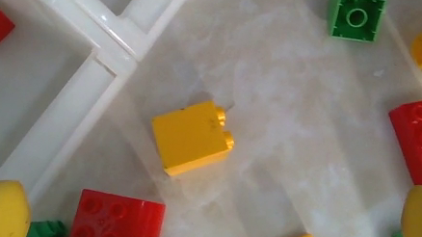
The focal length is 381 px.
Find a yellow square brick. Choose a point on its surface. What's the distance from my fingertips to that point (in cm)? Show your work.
Where the fingertips would meet: at (214, 204), depth: about 9.4 cm
Yellow square brick: at (192, 137), depth: about 21.9 cm
Forward = object depth - fingertip depth = 21.9 - 9.4 = 12.5 cm
Right of the fingertips: about -1.2 cm
Down from the fingertips: about 0.7 cm
Total distance = sqrt(forward^2 + right^2 + down^2) = sqrt(12.5^2 + (-1.2)^2 + 0.7^2) = 12.6 cm
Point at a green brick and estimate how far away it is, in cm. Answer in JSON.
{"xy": [356, 13], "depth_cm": 26.3}
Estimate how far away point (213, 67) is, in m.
0.269
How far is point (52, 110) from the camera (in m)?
0.211
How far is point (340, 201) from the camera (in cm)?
23.4
